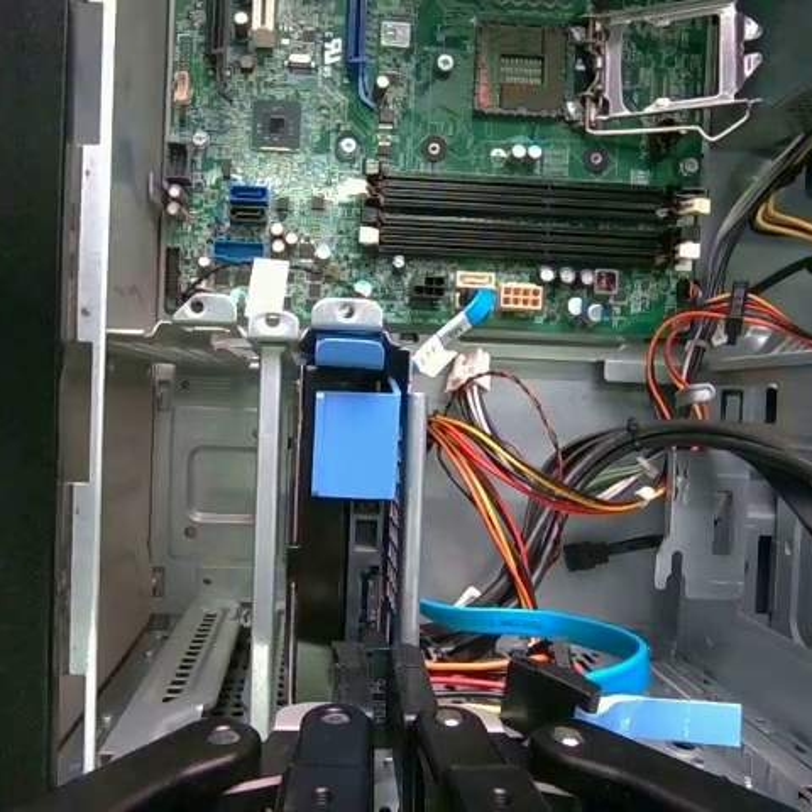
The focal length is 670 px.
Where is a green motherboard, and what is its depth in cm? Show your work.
Position in the image: (445, 105)
Opposite edges: (169, 154), (701, 171)
Size in the image = sqrt((701 - 169)^2 + (171 - 154)^2) = 532 px
Actual size: about 24.5 cm
Distance from the camera = focal length * actual size / size in the image = 670 * 24.5 / 532 = 30.9 cm
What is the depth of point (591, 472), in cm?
27.7
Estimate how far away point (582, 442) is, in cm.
28.3
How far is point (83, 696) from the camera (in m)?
0.156
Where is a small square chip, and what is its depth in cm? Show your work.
Position in the image: (276, 117)
Opposite edges: (276, 100), (276, 149)
Size in the image = 149 - 100 = 49 px
Actual size: about 2.2 cm
Distance from the camera = focal length * actual size / size in the image = 670 * 2.2 / 49 = 30.1 cm
